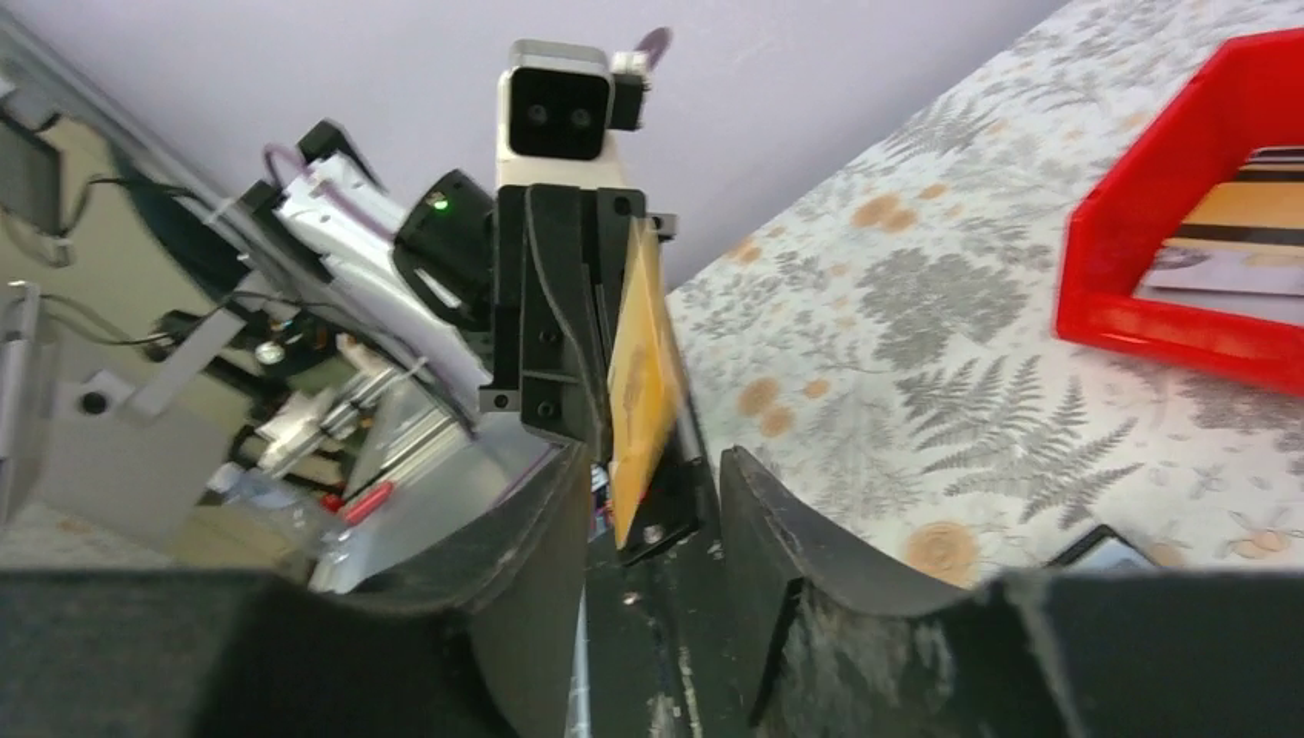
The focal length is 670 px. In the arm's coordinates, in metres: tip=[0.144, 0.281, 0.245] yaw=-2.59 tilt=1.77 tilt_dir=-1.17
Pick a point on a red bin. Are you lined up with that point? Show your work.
Red bin: pixel (1234, 114)
Spot straight below the gripper: below the picture
Gap right in the picture ~ 0.257 m
Gap up in the picture ~ 0.273 m
Picture right, in the arm's axes = (cos(yaw), sin(yaw)) = (cos(-2.59), sin(-2.59)) = (-0.852, -0.524)
Picture up, in the arm's axes = (-sin(yaw), cos(yaw)) = (0.524, -0.852)
Move = gap right * picture right + gap up * picture up = 0.257 * (-0.852, -0.524) + 0.273 * (0.524, -0.852) = (-0.076, -0.367) m
Target = tip + move = (0.144, 0.281) + (-0.076, -0.367) = (0.068, -0.086) m
Length of the move = sqrt((-0.076)**2 + (-0.367)**2) = 0.375 m
Lined up (within 0.02 m)? 0.375 >= 0.02, so no
